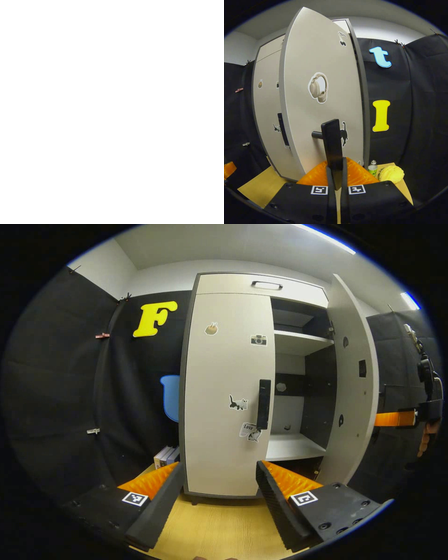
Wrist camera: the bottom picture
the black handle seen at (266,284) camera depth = 15.3 in
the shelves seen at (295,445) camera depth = 21.0 in
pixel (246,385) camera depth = 15.9 in
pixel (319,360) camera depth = 20.9 in
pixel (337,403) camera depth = 15.7 in
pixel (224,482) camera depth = 16.9 in
